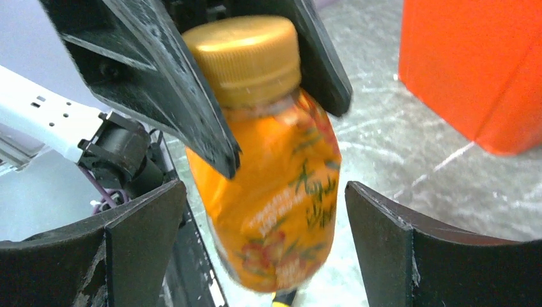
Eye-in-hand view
the orange juice bottle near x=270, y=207 lateral offset from the gripper axis: right by 0.4 cm
